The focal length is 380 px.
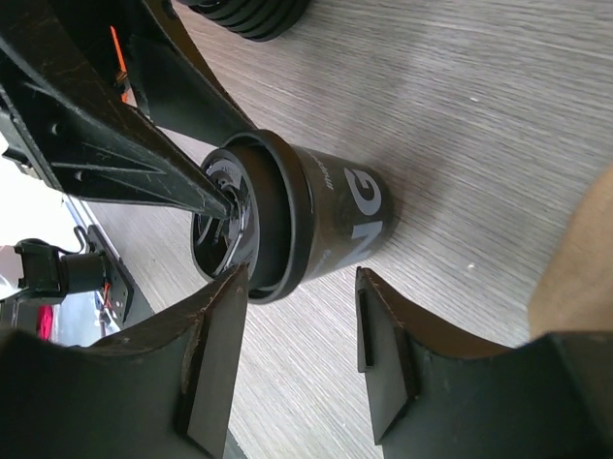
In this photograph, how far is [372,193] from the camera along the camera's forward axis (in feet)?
0.694

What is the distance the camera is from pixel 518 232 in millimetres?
192

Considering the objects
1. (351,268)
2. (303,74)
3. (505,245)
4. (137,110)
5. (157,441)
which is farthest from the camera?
(303,74)

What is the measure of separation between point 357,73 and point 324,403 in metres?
0.246

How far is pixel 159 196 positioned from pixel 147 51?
68mm

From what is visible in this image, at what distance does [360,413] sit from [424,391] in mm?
235

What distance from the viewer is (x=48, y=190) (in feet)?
2.627

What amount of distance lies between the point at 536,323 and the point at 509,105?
117mm

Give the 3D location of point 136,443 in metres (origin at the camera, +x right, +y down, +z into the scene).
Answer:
(-0.027, 0.035, 0.061)

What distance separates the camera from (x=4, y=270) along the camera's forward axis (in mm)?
475

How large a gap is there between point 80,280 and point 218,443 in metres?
0.570

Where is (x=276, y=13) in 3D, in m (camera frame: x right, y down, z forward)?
(-0.021, -0.154, 0.268)

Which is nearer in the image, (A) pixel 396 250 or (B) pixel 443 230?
(B) pixel 443 230

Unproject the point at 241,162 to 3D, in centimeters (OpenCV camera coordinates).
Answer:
(-2.9, -3.0, 16.8)

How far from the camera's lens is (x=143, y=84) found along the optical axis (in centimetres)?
19.5

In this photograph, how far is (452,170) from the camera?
215 mm

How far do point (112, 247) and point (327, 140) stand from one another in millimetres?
481

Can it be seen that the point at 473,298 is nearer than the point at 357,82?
Yes

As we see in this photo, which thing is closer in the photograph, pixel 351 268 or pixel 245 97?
pixel 351 268

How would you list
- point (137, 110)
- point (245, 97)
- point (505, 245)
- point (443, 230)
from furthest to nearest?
1. point (245, 97)
2. point (443, 230)
3. point (505, 245)
4. point (137, 110)

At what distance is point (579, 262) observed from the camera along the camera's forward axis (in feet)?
0.399

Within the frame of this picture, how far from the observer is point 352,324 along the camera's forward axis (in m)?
0.271

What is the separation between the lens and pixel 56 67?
12.8cm
